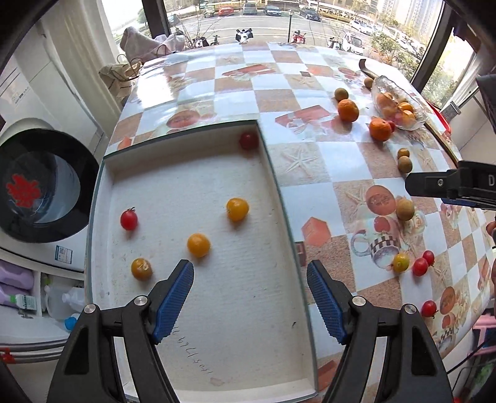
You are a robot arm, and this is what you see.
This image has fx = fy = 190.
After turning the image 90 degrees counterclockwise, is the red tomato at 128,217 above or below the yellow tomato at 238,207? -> below
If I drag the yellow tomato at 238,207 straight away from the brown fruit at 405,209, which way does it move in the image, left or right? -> left
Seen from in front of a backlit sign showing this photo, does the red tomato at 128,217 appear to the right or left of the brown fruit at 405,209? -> left
